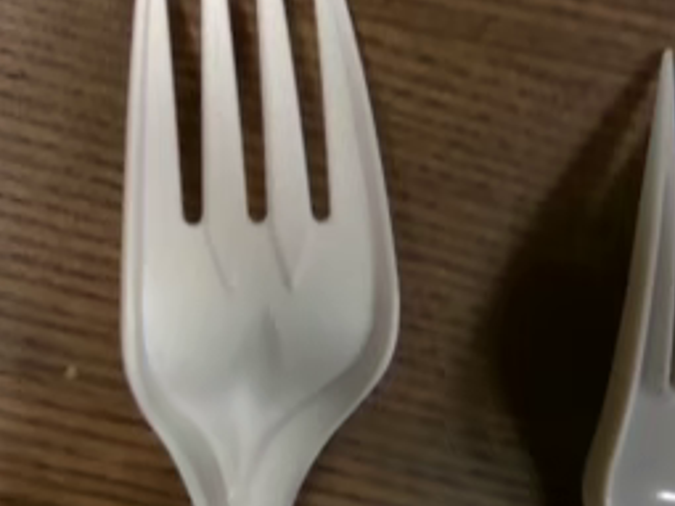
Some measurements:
the depth at point (226, 165) (meters)? Leave out the unit. -> 0.091
In the actual world, point (107, 131) is how far from point (75, 358) (meters)? Leave out the unit. -> 0.027
Please report the distance between the lens and point (197, 393). I need it in meters. Leave out the unit. -> 0.090
Point (197, 303) is less than 0.12 m from camera, true? -> Yes
